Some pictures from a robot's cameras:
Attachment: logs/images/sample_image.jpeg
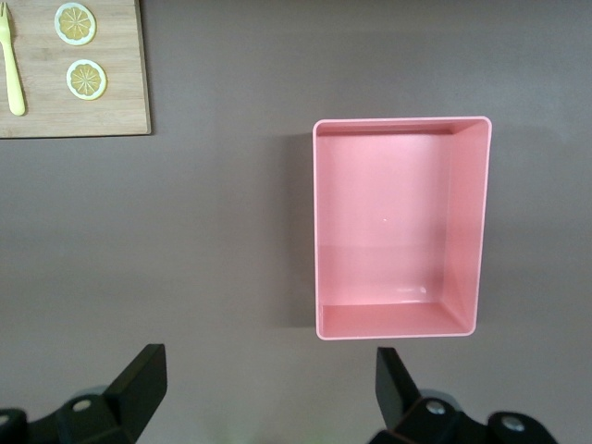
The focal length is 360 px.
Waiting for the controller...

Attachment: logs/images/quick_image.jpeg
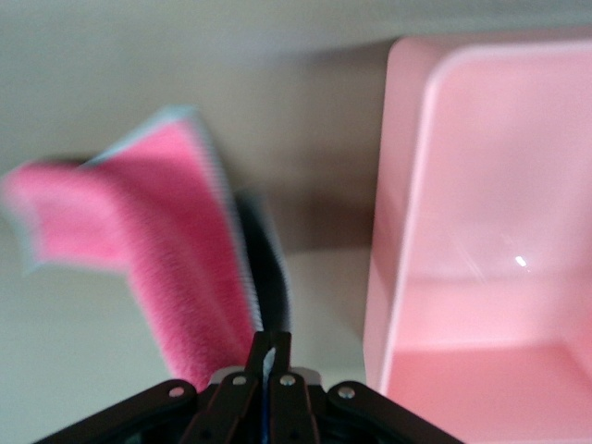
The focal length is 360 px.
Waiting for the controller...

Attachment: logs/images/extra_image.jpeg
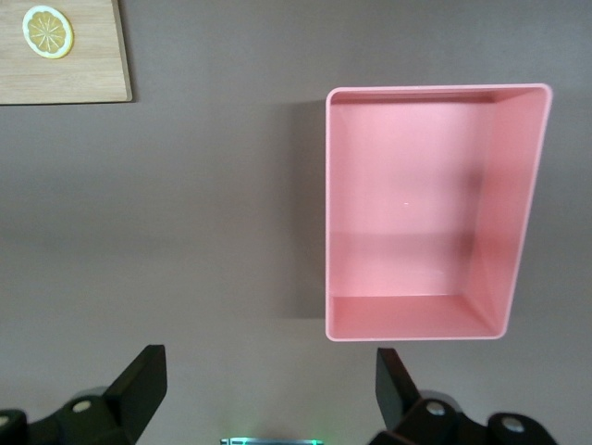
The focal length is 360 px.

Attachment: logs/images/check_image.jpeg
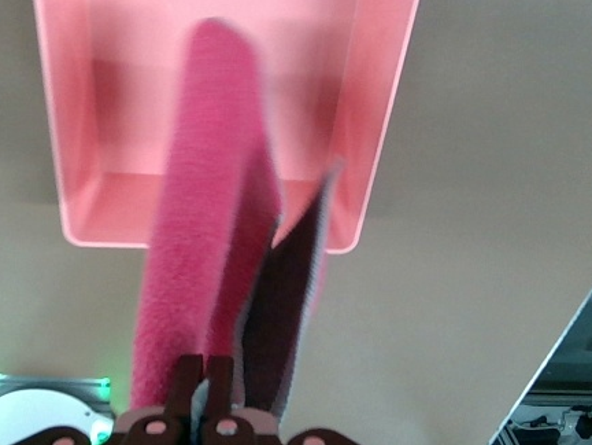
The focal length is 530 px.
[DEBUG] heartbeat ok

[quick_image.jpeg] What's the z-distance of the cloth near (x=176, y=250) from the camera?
22.1 cm

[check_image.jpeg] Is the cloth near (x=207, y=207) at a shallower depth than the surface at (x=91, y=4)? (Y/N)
Y

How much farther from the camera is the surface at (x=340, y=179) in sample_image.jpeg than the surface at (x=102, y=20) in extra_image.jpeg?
14.9 cm

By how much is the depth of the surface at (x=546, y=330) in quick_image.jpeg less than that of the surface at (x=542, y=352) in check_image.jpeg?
36.7 cm

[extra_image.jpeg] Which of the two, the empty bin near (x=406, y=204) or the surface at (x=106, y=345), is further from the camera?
the surface at (x=106, y=345)

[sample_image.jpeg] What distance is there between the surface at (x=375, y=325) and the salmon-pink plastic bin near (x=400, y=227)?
16.6 cm

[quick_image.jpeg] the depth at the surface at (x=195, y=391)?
11.3 cm

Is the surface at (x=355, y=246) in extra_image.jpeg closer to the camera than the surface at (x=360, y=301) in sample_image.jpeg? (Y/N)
Y

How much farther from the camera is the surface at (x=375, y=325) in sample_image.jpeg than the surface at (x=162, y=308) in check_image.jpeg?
39.3 cm

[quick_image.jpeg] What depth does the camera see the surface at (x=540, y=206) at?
28.3 cm

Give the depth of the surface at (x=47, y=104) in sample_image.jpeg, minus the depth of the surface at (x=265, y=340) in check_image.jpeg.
36.2 cm

